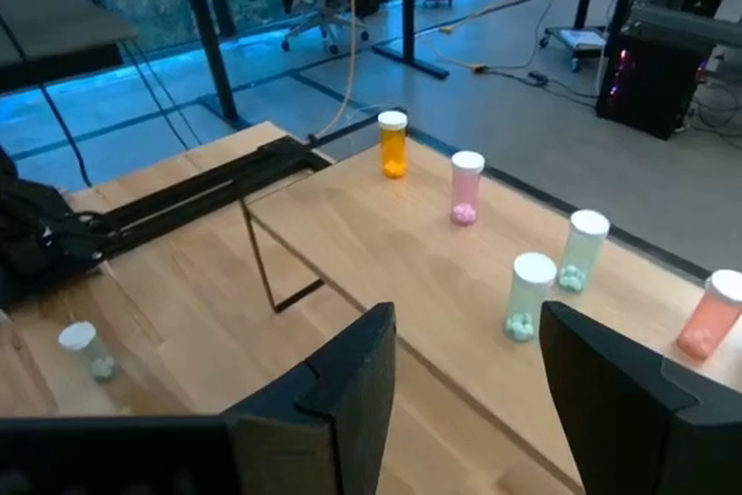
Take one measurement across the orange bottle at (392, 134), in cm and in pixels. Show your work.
Actual span ≈ 6.6 cm
Edge pixels: (392, 110), (392, 178)
Apparent span = 178 - 110 = 68 px
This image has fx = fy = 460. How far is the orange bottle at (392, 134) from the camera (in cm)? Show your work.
Distance from the camera = focal length × actual span / apparent span = 460 × 6.6 / 68 = 44.6 cm
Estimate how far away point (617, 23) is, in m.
2.811
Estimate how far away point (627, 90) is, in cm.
264.5
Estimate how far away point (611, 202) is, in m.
2.132
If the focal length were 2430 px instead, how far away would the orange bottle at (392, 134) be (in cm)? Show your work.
Distance from the camera = focal length × actual span / apparent span = 2430 × 6.6 / 68 = 235.9 cm
